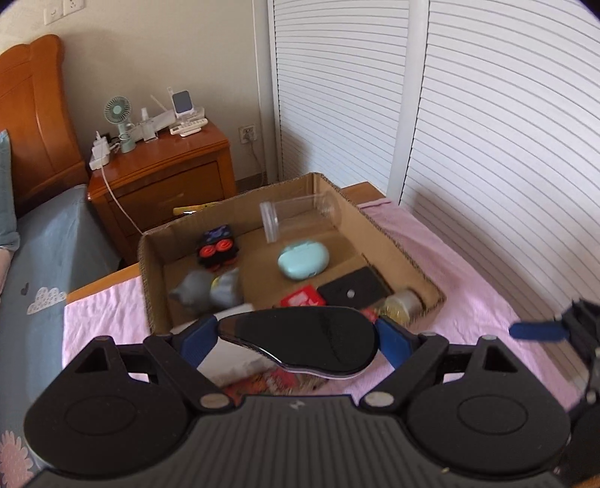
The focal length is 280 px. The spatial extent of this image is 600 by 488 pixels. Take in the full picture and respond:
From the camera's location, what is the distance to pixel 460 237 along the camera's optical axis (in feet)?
1.76

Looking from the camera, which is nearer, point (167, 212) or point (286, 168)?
point (167, 212)

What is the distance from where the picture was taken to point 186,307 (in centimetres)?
26.3

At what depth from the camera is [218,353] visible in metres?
0.21

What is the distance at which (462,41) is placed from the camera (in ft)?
1.04

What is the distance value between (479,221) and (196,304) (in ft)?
1.73

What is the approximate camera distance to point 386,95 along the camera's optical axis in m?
0.59

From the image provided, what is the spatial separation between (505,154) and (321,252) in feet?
1.24

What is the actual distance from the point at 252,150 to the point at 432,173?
96.1cm

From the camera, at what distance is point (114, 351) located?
0.08m

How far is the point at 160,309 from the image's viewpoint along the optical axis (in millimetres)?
263

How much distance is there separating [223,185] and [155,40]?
0.67 m

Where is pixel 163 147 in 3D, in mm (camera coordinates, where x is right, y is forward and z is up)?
(-429, 786, 338)

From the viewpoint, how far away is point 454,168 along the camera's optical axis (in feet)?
1.59

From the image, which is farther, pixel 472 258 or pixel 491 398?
pixel 472 258

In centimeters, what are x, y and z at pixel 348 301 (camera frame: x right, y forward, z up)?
(5.4, 28.1, -5.1)

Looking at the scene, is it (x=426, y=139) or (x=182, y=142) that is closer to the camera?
(x=426, y=139)

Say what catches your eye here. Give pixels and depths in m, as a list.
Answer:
- brown cardboard box (398, 259): 0.270 m
